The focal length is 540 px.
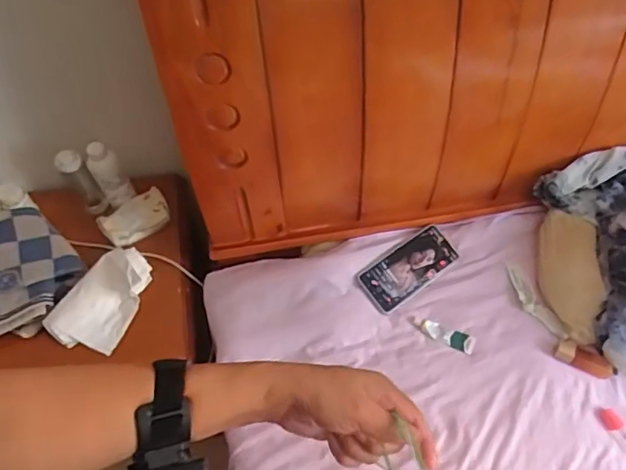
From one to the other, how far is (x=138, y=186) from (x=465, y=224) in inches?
22.87

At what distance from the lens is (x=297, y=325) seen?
807mm

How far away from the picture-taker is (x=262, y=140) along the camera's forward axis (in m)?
0.691

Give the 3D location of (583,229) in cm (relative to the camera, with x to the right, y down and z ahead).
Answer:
(43.1, -0.9, 82.4)

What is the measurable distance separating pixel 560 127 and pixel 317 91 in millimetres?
392

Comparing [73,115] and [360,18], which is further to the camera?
[73,115]

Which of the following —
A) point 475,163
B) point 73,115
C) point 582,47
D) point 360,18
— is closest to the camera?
point 360,18

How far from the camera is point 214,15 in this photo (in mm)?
749

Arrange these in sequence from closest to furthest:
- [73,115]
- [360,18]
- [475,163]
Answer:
[360,18], [475,163], [73,115]

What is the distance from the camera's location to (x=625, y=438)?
727mm

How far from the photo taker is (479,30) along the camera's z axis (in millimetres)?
674

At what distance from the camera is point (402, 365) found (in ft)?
2.581

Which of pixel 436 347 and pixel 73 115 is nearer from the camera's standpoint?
pixel 436 347

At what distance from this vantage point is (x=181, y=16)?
69.0 cm

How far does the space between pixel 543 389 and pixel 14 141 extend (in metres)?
0.990

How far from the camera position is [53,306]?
85.2 centimetres

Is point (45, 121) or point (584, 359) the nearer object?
point (584, 359)

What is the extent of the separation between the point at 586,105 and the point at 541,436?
484 millimetres

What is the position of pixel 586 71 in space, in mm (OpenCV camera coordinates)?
(395, -237, 741)

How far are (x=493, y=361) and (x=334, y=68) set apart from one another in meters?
0.479

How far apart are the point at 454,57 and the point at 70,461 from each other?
0.622m

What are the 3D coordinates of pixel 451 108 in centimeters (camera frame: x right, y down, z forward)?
(20.4, -18.5, 76.6)

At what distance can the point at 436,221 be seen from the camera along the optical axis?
0.896m
